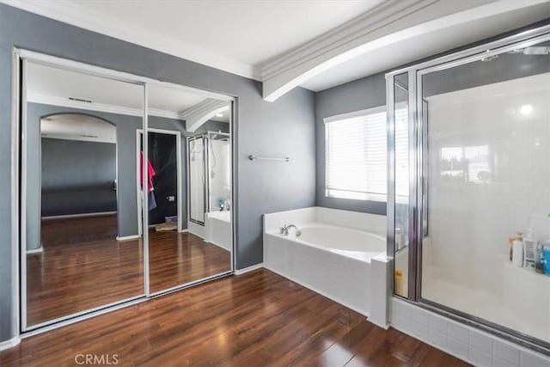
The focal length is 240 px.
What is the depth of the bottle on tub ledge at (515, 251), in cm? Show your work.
Edges: (517, 232), (518, 266)
Physical span ≈ 30.4 cm
Span in pixels = √((518 − 517)² + (266 − 232)²) = 34 px
Depth = focal length × physical span / span in pixels = 240 × 30.4 / 34 = 214.6 cm
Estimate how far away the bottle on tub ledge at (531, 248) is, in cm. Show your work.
Edges: (530, 228), (531, 268)
Physical span ≈ 34.7 cm
Span in pixels = √((531 − 530)² + (268 − 228)²) = 40 px
Depth = focal length × physical span / span in pixels = 240 × 34.7 / 40 = 208.2 cm
